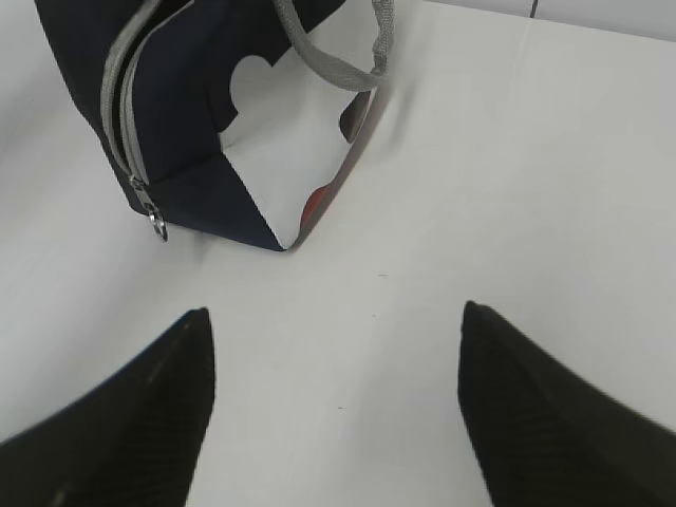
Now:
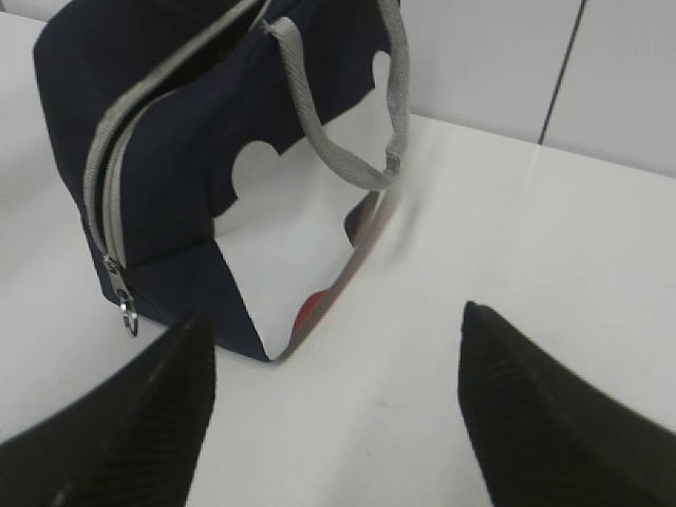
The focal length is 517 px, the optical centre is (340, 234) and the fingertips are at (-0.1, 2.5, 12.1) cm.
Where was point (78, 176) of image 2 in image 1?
[95, 110]
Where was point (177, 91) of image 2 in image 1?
[171, 18]
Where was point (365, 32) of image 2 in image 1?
out of view
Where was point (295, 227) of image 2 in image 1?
[293, 132]
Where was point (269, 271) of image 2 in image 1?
[274, 175]
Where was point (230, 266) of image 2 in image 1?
[239, 174]
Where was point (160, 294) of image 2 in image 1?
[181, 203]
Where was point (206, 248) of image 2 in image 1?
[216, 160]
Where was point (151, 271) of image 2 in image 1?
[171, 185]
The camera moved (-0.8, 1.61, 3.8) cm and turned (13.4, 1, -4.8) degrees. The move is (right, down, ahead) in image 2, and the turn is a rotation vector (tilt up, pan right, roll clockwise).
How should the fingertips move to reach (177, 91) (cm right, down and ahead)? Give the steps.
Match in image 1: (171, 18)
Lens distortion: small
Corrected for the turn = (171, 18) rotated by (-13.4, -1, 4.8) degrees = (185, 136)
Parallax in y = 136 - 91 = 45 px
Pixels from centre = 136 - 234 = -98 px
Depth = (focal length × move down - pixels from centre × move ahead) / parallax = (517 × 1.61 - (-98) × 3.8) / 45 = (832.37 - (-372.4)) / 45 = 1204.77 / 45 = 26.8 cm
Right of the camera = (x - centre x) × depth / focal length = (177 - 340) × 26.8 / 517 = -8.4 cm
Down from the camera = (y - centre y) × depth / focal length = (91 - 234) × 26.8 / 517 = -7.4 cm
From the fingertips = (right, down, depth) - fingertips = (-8.4, -7.4, 26.8) - (-0.1, 2.5, 12.1) = (-8.3, -9.9, 14.7) cm
Would closing now pinch that exact spot? no
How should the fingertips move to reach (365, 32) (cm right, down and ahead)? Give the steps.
Match in image 1: out of view, so can't triangulate
Depth by eye ≈ 33.2 cm
Right of the camera = (x - centre x) × depth / focal length = (365 - 340) × 33.2 / 517 = 1.6 cm
Down from the camera = (y - centre y) × depth / focal length = (32 - 234) × 33.2 / 517 = -13.0 cm
From the fingertips = (right, down, depth) - fingertips = (1.6, -13.0, 33.2) - (-0.1, 2.5, 12.1) = (1.7, -15.5, 21.1) cm
Would closing now pinch that exact spot? no
